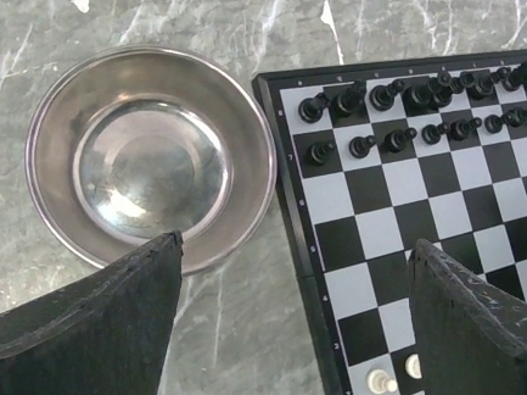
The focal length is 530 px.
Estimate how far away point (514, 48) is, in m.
0.482
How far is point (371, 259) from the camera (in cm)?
36.6
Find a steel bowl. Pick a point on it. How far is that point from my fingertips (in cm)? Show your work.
Where the fingertips would meet: pixel (293, 247), depth: about 14.9 cm
Steel bowl: pixel (150, 144), depth: about 33.7 cm
Forward = object depth - fingertip depth = 33.7 - 14.9 = 18.8 cm
Right of the fingertips: about -10.0 cm
Down from the fingertips: about -4.3 cm
Total distance = sqrt(forward^2 + right^2 + down^2) = sqrt(18.8^2 + (-10.0)^2 + (-4.3)^2) = 21.7 cm
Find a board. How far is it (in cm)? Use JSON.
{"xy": [486, 193], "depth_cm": 41.4}
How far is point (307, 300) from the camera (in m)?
0.353
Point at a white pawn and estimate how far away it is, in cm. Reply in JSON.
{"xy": [382, 383], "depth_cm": 33.7}
